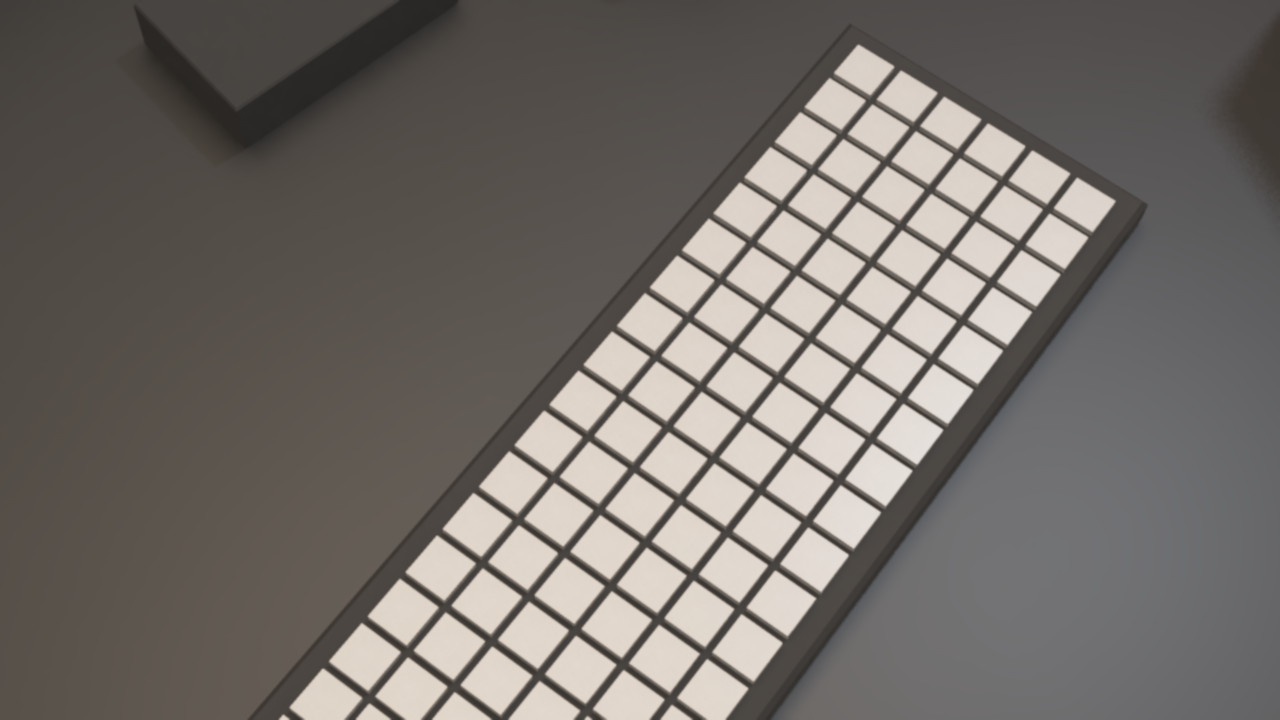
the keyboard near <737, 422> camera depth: 28.4 in
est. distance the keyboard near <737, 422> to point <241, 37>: 9.1 in
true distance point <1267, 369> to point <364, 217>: 12.8 in
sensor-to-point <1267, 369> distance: 29.7 in
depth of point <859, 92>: 30.9 in
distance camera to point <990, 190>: 30.1 in
